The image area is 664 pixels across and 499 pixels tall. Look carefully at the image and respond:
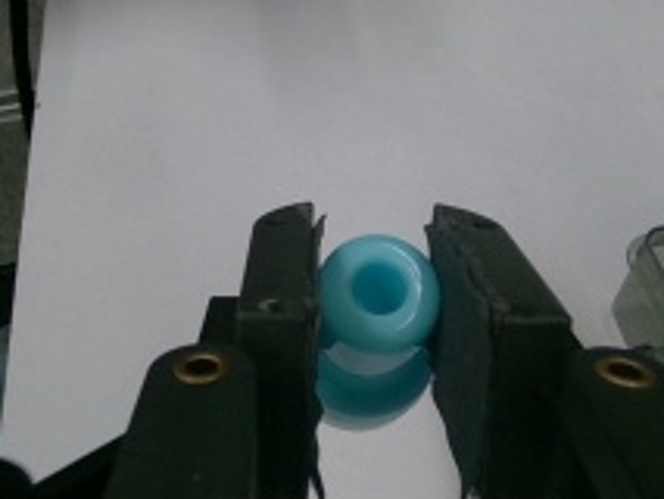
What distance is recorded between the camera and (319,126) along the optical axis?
0.264 metres

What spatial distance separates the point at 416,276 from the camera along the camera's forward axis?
98 millimetres

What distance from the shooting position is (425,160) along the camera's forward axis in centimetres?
25.2

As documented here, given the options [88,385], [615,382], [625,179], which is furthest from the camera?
[625,179]

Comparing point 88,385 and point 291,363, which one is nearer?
point 291,363

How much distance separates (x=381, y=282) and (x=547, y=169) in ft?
0.540

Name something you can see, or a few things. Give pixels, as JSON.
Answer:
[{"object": "blue ring", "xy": [378, 291]}]

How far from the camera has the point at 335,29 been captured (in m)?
0.291

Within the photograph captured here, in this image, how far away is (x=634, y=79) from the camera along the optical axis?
264 millimetres

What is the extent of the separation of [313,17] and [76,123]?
0.113 metres

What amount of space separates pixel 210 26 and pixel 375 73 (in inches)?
3.20

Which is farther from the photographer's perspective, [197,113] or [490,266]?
[197,113]

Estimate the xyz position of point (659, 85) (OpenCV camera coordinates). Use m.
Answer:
(0.125, -0.063, 0.261)

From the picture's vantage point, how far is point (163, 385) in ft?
0.228

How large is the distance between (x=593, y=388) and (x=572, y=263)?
16.5 centimetres

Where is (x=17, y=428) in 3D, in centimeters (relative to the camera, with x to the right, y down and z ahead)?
(-10.0, 5.7, 21.2)

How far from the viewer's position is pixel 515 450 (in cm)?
8.1

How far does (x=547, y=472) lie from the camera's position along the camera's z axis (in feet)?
0.261
